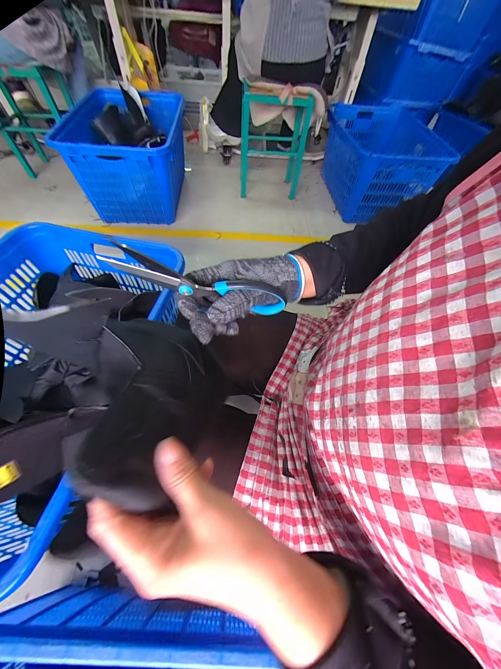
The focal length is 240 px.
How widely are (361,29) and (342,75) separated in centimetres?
28.4

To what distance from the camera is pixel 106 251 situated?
72.2 cm

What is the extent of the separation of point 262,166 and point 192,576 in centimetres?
212.0

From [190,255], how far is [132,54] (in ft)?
3.741

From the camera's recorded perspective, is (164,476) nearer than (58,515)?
Yes

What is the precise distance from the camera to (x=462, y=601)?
11.2cm

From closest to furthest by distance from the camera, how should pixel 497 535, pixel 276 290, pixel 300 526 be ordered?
pixel 497 535, pixel 276 290, pixel 300 526

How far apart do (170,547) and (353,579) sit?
140 millimetres

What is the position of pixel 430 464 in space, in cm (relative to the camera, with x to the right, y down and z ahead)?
(9.8, 7.1, 12.9)

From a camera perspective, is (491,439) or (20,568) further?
(20,568)

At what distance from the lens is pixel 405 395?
0.157 metres

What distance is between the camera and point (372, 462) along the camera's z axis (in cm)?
16.4

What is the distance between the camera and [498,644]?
0.331 ft

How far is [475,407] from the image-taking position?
122 millimetres

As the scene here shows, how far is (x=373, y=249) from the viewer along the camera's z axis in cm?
32.4

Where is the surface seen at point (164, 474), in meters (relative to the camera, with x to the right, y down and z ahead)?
(-0.065, 0.105, 0.179)

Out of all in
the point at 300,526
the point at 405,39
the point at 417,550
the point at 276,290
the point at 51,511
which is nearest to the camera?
the point at 417,550

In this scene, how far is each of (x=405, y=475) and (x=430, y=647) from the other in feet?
0.451

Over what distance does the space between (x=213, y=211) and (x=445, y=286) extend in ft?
5.314

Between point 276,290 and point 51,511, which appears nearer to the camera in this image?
point 276,290

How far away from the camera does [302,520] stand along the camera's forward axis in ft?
0.984

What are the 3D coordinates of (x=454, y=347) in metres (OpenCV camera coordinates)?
(0.125, 0.008, 0.145)

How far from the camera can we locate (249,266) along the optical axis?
26.9 cm
